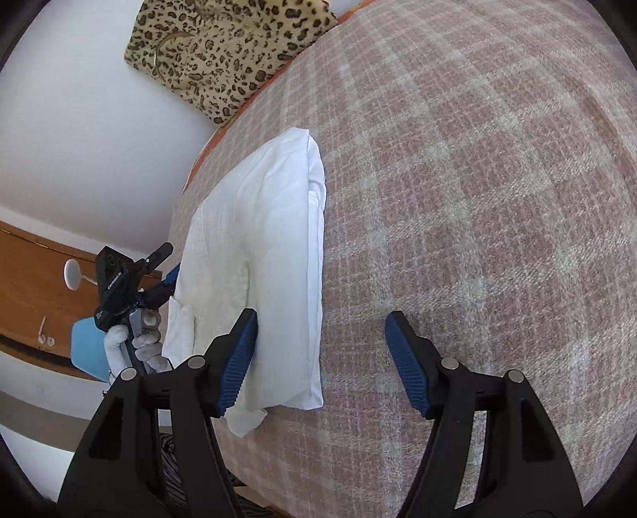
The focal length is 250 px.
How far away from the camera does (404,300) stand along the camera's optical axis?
0.119 metres

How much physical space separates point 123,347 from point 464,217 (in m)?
0.402

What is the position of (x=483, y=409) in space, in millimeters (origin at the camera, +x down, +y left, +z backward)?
(52, -54, -55)

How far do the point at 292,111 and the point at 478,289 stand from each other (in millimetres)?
261

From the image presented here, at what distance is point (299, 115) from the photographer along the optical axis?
9.25 inches

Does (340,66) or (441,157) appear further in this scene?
(340,66)

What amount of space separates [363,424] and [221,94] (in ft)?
1.863

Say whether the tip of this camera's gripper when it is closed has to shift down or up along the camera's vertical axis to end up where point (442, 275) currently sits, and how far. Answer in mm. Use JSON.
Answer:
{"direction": "up", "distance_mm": 25}

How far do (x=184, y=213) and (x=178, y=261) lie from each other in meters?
0.134

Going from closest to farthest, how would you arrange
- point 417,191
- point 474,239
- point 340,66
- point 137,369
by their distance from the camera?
point 474,239, point 417,191, point 340,66, point 137,369

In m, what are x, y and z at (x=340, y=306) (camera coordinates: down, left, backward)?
(0.032, -0.012, -0.144)

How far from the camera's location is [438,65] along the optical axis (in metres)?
0.126

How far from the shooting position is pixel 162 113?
1.602 ft

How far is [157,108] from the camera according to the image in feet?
1.543

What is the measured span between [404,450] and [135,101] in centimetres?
81.7

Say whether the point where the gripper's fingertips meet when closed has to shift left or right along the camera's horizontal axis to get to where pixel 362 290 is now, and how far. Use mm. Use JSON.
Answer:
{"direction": "right", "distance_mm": 23}

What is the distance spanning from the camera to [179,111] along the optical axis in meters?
0.495

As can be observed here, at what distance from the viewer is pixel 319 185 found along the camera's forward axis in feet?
0.547

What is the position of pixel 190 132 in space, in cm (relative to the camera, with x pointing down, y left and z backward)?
(-34.4, 37.2, -57.3)

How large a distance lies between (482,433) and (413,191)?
0.425 ft

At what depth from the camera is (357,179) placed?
6.19 inches

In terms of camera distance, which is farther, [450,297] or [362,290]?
[362,290]

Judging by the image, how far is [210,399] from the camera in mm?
63

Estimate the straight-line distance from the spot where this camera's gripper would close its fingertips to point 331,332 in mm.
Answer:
21

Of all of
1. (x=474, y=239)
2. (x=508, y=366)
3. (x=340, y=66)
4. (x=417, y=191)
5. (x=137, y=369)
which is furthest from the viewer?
(x=137, y=369)

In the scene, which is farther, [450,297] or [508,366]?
[450,297]

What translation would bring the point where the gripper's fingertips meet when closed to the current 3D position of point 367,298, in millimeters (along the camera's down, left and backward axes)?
(-11, -25, -4)
